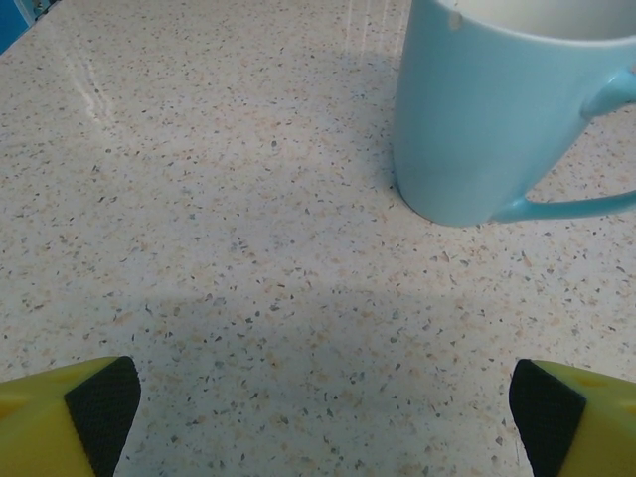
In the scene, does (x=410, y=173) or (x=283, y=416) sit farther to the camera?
(x=410, y=173)

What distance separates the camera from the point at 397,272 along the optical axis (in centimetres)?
18.5

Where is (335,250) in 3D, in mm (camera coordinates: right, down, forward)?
(9, 6, 192)

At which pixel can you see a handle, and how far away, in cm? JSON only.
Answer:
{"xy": [566, 209], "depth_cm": 16.9}

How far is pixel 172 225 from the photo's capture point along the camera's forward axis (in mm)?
200

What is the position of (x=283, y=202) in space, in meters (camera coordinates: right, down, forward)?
(-0.019, -0.019, 0.211)

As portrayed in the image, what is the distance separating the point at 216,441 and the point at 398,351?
0.079 metres

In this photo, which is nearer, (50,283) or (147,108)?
(50,283)

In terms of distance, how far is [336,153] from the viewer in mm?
236

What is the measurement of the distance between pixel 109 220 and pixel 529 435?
202 mm

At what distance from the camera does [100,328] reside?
0.543 ft

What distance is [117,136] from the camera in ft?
0.793

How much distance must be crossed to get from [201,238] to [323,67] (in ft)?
0.576

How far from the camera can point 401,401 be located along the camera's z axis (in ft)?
0.492

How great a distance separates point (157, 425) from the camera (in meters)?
0.143

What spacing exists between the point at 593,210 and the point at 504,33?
0.089 m

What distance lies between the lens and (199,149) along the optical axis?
0.236 m

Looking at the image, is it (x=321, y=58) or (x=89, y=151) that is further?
(x=321, y=58)
